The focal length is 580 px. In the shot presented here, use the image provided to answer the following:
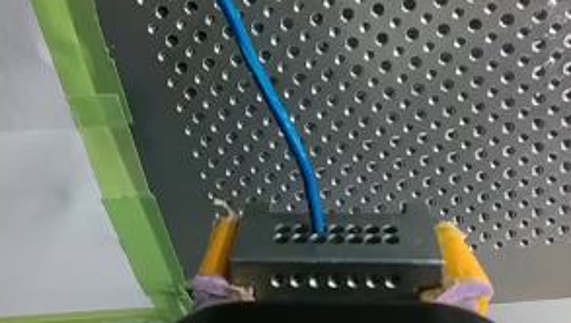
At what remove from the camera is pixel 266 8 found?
0.39 metres

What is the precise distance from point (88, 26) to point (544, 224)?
0.37 metres

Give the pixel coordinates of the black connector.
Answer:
(334, 257)

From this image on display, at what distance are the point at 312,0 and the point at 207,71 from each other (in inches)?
3.55

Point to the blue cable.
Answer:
(256,69)

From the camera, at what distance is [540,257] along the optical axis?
18.54 inches

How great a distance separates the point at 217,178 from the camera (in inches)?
18.30

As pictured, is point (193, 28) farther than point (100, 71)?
No

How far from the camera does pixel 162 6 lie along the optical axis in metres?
0.40

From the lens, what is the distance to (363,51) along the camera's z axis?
15.40 inches

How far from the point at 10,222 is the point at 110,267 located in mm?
90

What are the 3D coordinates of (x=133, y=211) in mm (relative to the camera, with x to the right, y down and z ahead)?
(-124, 41, 493)

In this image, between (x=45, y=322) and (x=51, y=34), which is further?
(x=45, y=322)

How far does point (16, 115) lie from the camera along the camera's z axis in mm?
460

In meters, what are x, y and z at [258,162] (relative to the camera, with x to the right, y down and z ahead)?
(-0.021, 0.001, 0.451)

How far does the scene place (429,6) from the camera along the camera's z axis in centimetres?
36.9

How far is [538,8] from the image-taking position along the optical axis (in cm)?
36.0

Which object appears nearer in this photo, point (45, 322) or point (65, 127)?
point (65, 127)

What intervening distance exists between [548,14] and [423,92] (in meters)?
0.09
